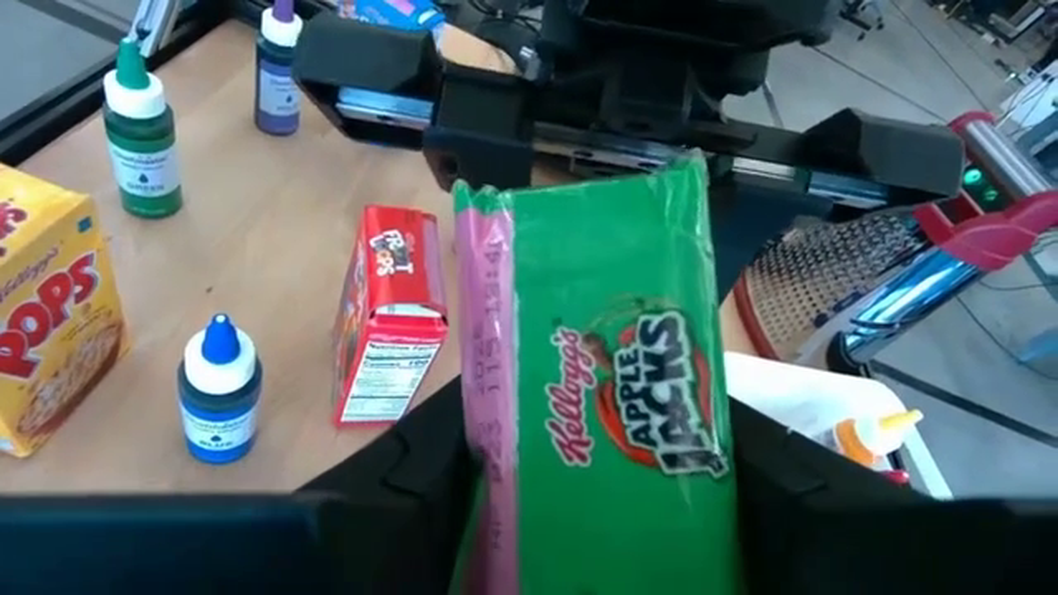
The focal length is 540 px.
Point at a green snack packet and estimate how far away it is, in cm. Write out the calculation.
Position in the image: (597, 397)
Edge pixels: (464, 376), (722, 373)
Size in the image = √((722 - 464)² + (376 - 373)²) = 258 px
True size ≈ 3.4 cm
Distance = focal length × true size / size in the image = 540 × 3.4 / 258 = 7.1 cm
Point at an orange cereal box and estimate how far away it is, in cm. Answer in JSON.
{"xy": [63, 341], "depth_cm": 24.7}
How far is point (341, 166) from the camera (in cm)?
45.9
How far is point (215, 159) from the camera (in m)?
0.412
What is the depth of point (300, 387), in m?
0.333
